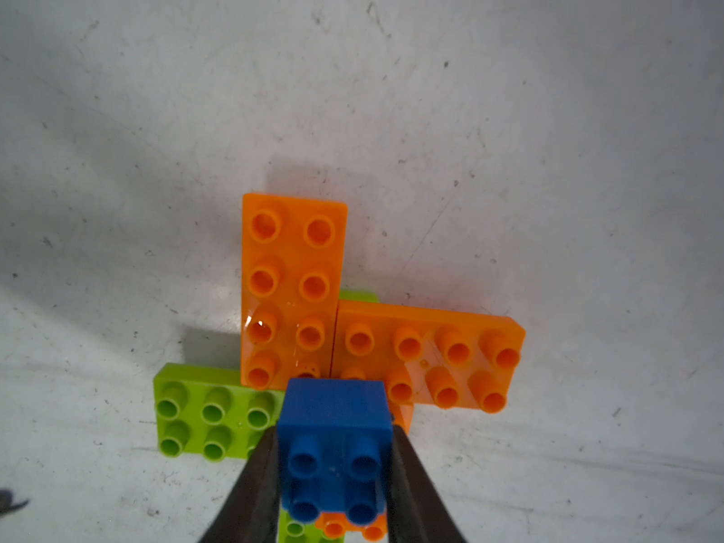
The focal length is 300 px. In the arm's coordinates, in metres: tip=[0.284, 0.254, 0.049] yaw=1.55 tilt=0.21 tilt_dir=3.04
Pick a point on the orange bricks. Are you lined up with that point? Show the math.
Orange bricks: at (292, 281)
Going straight down, the gripper lands at: (340, 445)
Gap right in the image ≈ -0.016 m
Gap up in the image ≈ 0.046 m
Image right, in the arm's axes = (cos(yaw), sin(yaw)) = (cos(1.55), sin(1.55)) = (0.021, 1.000)
Image up, in the arm's axes = (-sin(yaw), cos(yaw)) = (-1.000, 0.021)
Move = gap right · image right + gap up · image up = -0.016 · (0.021, 1.000) + 0.046 · (-1.000, 0.021) = (-0.046, -0.015) m
Target = tip + move = (0.284, 0.254) + (-0.046, -0.015) = (0.238, 0.239) m
Length of the move = √((-0.046)² + (-0.015)²) = 0.048 m
Lined up (within 0.02 m)? 0.048 ≥ 0.02, so no
